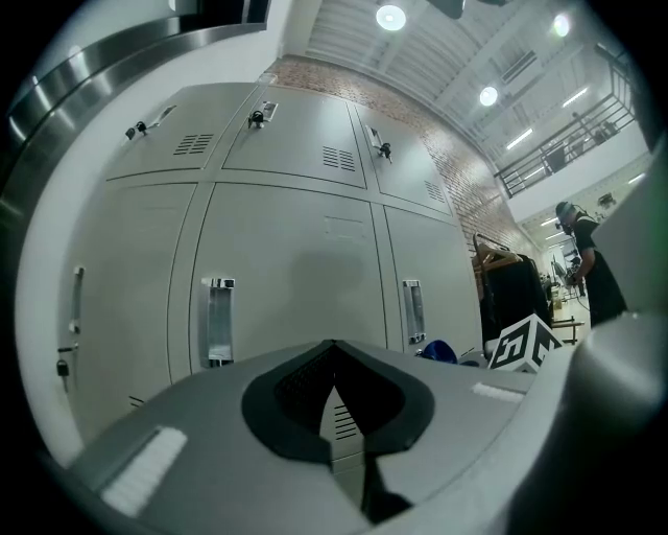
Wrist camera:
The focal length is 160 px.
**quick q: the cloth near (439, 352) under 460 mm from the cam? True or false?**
True.

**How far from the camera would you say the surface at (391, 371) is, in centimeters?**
Close to 6.4 cm.

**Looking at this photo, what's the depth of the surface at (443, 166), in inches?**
It's roughly 65.4 in from the lens.

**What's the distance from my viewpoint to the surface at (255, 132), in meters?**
0.241 m from the camera.

